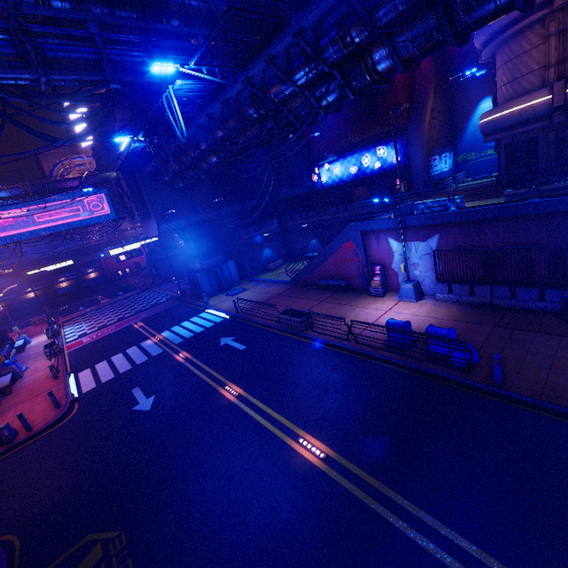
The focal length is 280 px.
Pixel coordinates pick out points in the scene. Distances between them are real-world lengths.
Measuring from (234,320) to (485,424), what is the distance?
52.9 ft

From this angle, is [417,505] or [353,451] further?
[353,451]

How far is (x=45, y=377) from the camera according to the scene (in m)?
19.8

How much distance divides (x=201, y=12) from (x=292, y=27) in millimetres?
9513

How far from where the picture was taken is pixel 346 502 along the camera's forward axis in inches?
283

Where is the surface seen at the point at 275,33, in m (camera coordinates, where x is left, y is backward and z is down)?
(0.28, -9.28, -8.19)

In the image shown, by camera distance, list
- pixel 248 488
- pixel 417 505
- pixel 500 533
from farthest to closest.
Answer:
pixel 248 488
pixel 417 505
pixel 500 533

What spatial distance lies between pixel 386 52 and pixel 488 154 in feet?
81.3

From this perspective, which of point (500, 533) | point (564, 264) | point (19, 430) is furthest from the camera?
point (19, 430)

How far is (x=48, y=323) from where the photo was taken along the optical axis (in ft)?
116

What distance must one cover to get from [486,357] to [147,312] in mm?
29210

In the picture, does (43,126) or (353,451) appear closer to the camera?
(353,451)

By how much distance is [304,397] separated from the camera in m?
11.3

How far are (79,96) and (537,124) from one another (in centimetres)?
2192

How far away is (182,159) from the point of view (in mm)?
19719

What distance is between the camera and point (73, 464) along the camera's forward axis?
11.1 m

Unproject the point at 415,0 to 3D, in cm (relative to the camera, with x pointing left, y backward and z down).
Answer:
(-346, -746, -745)

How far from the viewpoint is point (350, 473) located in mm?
7883

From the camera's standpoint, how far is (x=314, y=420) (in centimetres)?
1003

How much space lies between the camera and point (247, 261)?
30.6 m

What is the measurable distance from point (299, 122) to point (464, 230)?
9.38 meters

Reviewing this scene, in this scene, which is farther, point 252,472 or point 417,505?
point 252,472

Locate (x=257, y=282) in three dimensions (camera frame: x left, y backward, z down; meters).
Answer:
(2.67, -28.98, -0.14)
